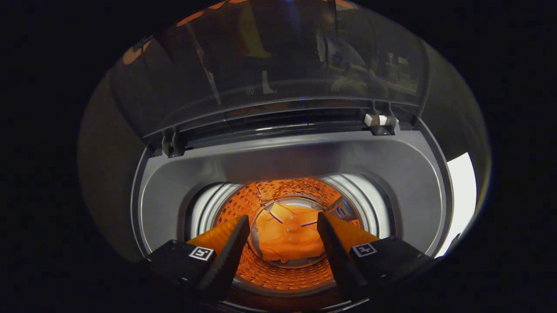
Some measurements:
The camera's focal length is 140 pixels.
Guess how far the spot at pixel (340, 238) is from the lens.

3.5 in

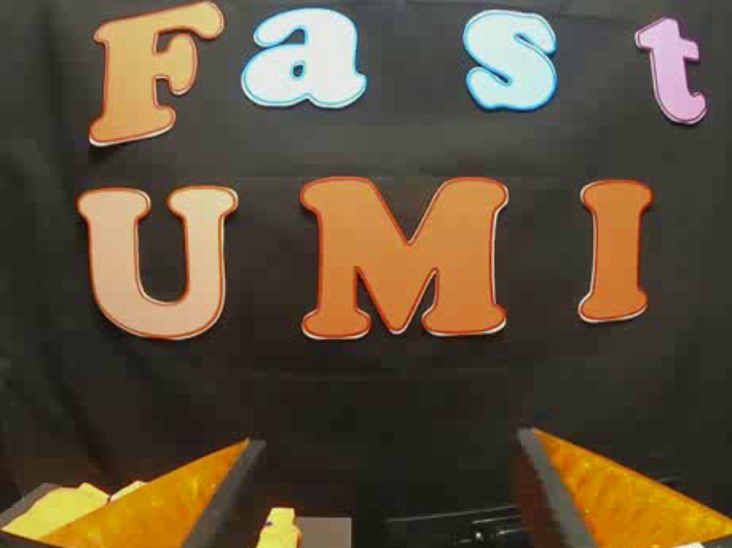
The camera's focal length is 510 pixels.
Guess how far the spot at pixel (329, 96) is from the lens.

35.4 in

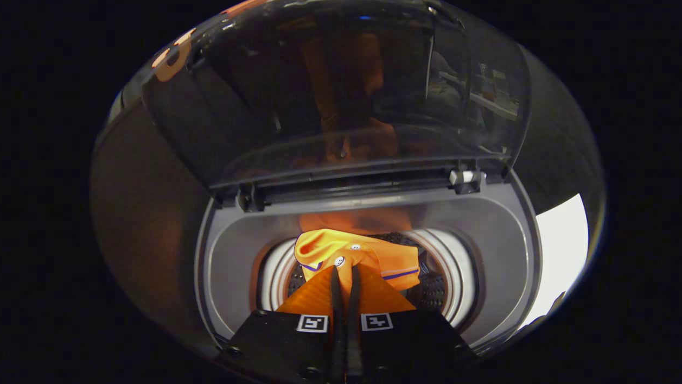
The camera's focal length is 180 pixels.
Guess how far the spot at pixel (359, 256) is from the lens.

5.8 in

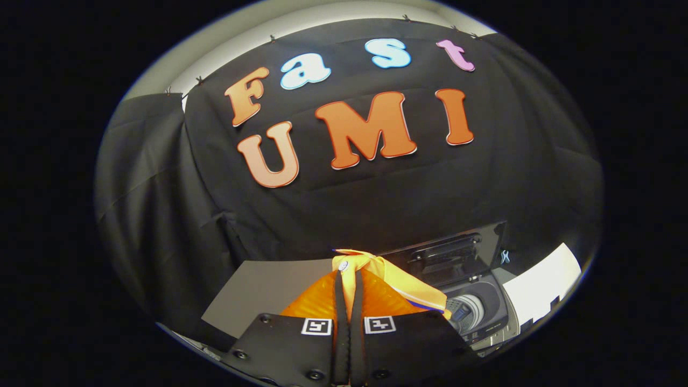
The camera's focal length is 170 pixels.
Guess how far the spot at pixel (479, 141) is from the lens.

24.9 in

